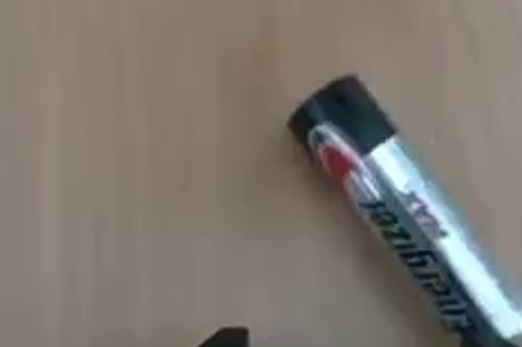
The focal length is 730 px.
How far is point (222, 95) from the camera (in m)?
0.117
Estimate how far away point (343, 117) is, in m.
0.109
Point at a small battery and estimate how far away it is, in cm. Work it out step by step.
Pixel: (343, 130)
Edge pixels: (384, 241), (442, 195)
Span in pixels = √((442 - 384)² + (241 - 195)²) = 74 px
Actual span ≈ 1.1 cm
Depth = focal length · actual span / span in pixels = 730 · 1.1 / 74 = 10.9 cm
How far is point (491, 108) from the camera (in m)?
0.127
